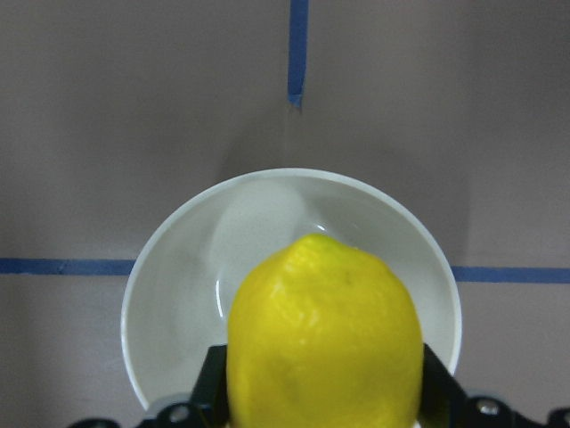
Q: In three-dimensional space, how far apart are the surface at (x=28, y=399) and the surface at (x=152, y=53)? Tell me briefly.
A: Around 23.4 centimetres.
Q: Determine whether the surface at (x=152, y=53) is located at a distance greater than 51 centimetres from the camera. True or false?
A: False
Q: Could you work out the distance between the surface at (x=91, y=38) and the surface at (x=380, y=389)? Tell me briefly.
A: That's roughly 22.6 centimetres.
Q: If I'm looking through this camera, how far away is the surface at (x=217, y=414)? Tell me briefly.
A: Its depth is about 12.7 centimetres.
Q: what is distance between the surface at (x=371, y=17) and the surface at (x=310, y=248)
Tell me briefly.
A: Best guess: 15.3 centimetres.
Q: what depth is the surface at (x=28, y=399) at
Tell me briefly.
A: 26.9 centimetres.
Q: Is it the surface at (x=371, y=17) or the surface at (x=310, y=248) that's closer to the camera? Tell me briefly.
A: Pretty sure it's the surface at (x=310, y=248).
Q: What is the depth value of the surface at (x=91, y=38)? Tell me briefly.
A: 22.6 centimetres, roughly.
